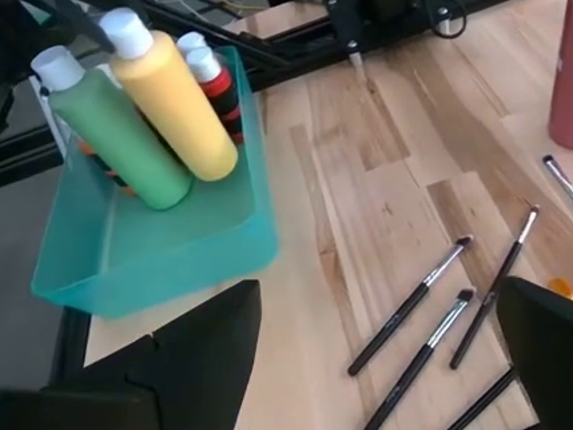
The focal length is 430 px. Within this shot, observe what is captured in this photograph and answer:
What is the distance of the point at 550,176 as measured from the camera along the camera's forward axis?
0.322m

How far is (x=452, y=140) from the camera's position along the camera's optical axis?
0.379 m

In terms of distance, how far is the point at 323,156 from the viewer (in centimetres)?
42.6

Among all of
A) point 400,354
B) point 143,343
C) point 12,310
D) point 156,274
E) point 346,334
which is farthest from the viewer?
point 12,310

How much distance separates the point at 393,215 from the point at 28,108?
9.418 ft

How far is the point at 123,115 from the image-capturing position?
0.381 metres

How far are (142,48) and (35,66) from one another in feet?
0.316

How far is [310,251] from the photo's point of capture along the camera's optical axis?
364 millimetres

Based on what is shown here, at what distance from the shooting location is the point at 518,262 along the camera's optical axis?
29.2 centimetres

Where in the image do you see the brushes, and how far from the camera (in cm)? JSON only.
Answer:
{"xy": [446, 325], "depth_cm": 28.1}

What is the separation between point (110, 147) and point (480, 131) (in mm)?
325

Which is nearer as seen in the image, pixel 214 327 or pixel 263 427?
pixel 214 327

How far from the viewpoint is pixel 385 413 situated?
0.264 metres

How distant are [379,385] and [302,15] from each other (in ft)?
1.636

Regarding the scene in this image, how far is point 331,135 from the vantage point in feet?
1.439

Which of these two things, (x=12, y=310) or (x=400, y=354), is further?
(x=12, y=310)

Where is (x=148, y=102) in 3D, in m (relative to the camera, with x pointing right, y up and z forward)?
(-0.101, 0.084, 0.339)

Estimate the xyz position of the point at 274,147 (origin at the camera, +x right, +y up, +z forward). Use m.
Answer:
(-0.011, 0.070, 0.460)
